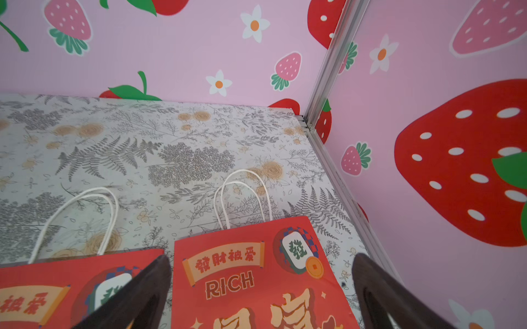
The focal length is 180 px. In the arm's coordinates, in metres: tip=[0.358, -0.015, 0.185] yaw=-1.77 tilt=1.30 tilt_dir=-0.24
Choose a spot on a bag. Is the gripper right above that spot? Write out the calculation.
Bag: pixel (255, 278)
Spot straight below the gripper: (237, 327)
Error right in the picture ≈ 0.018 m
Error up in the picture ≈ 0.047 m
Picture right, in the arm's axes = (cos(yaw), sin(yaw)) = (cos(-1.77), sin(-1.77)) = (-0.198, -0.980)
Picture up, in the arm's axes = (-sin(yaw), cos(yaw)) = (0.980, -0.198)
Move = error right × picture right + error up × picture up = 0.018 × (-0.198, -0.980) + 0.047 × (0.980, -0.198) = (0.042, -0.027) m
Target = tip + move = (0.358, -0.015) + (0.042, -0.027) = (0.400, -0.042) m
Distance to move = √(0.042² + (-0.027)²) = 0.050 m
Lined up (within 0.02 m)? 0.050 ≥ 0.02, so no
